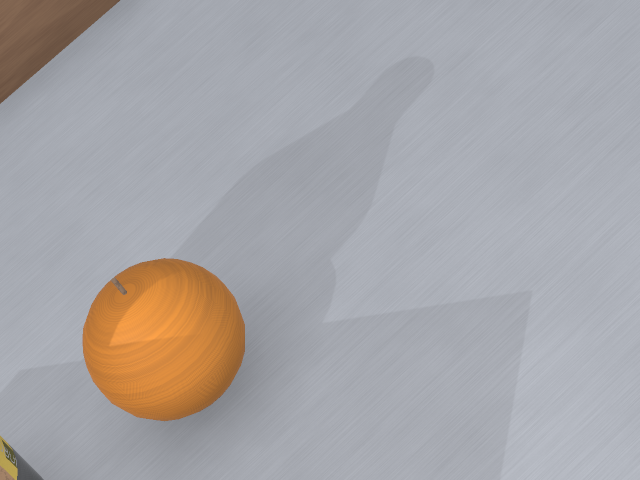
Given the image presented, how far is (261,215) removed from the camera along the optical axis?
0.963 m

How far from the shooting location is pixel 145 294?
847 mm

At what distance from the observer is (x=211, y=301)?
85.1 cm

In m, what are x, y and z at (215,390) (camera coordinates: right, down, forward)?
(-0.049, 0.071, 0.857)

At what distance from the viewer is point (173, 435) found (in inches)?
34.74

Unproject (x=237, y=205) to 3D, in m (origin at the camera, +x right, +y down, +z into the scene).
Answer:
(-0.044, -0.019, 0.978)

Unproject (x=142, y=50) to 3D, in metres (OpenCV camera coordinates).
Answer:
(-0.110, -0.118, 1.128)

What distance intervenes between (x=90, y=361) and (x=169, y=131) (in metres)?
0.233

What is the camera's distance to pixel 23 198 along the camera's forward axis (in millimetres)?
1082

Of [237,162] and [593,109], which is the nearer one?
[593,109]

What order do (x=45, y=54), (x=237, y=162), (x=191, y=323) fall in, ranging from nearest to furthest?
(x=191, y=323), (x=237, y=162), (x=45, y=54)

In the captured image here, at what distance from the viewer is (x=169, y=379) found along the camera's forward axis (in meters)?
0.840

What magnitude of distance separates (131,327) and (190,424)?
0.069m

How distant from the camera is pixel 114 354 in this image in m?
0.843

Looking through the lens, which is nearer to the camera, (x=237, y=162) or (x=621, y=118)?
(x=621, y=118)

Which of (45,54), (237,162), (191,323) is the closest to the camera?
(191,323)

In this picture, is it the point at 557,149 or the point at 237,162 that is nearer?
the point at 557,149

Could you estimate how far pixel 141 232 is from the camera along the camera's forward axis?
1004 millimetres

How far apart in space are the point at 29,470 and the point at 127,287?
0.103 metres

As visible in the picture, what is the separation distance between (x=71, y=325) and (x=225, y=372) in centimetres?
15.3

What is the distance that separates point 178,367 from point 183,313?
0.082 ft

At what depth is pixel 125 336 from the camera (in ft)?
2.756

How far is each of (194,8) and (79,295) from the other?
22.9cm
